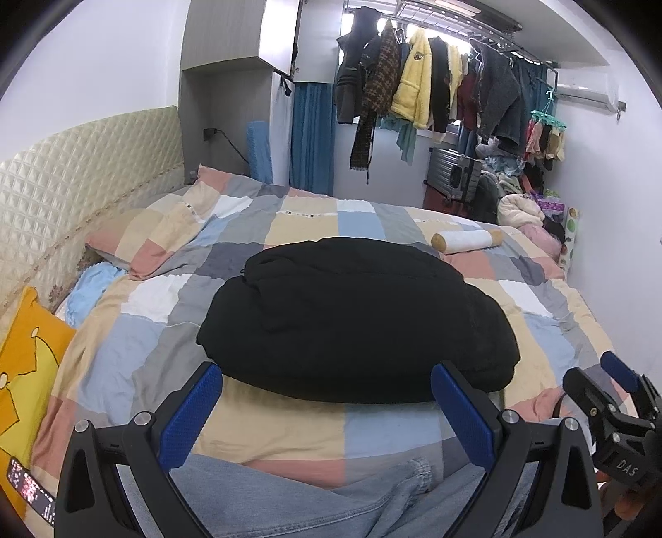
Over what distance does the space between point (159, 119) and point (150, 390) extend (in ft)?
3.90

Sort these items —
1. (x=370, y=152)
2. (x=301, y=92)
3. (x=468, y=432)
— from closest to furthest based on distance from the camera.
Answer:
(x=468, y=432), (x=370, y=152), (x=301, y=92)

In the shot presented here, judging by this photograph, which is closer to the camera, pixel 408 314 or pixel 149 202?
pixel 408 314

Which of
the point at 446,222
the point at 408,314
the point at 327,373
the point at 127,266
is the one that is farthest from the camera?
the point at 446,222

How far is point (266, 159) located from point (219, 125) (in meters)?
0.47

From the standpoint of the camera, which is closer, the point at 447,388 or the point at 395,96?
the point at 447,388

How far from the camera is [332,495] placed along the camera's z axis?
0.801 feet

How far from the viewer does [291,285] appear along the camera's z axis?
1.265 feet

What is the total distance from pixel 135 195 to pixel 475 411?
1219 millimetres

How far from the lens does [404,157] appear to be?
173.6 cm

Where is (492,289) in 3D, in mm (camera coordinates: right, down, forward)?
(505, 3, 662)

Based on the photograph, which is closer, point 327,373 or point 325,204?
point 327,373

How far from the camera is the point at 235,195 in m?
1.05

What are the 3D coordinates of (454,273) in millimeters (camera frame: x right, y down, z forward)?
(268, -33, 492)

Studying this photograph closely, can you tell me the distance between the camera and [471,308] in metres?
0.39

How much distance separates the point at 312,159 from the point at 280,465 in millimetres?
2351

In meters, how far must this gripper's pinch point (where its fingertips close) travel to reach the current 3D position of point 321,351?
0.20

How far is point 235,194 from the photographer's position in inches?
41.39

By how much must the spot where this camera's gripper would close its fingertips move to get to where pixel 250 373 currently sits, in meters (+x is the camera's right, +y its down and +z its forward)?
(-0.103, 0.079, 0.187)

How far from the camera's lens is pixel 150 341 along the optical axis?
1.372 feet

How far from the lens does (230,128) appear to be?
1.35 metres

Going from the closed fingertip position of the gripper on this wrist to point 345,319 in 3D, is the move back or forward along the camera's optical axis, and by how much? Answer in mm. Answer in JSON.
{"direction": "forward", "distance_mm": 220}

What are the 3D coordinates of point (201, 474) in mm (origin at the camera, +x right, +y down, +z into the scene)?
(-154, 227, 221)

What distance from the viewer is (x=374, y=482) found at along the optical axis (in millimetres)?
273

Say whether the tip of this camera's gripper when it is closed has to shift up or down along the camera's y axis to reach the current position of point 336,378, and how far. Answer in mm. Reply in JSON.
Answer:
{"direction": "down", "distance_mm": 83}

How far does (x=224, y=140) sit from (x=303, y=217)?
1046 millimetres

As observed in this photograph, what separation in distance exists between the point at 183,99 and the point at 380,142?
1.80 metres
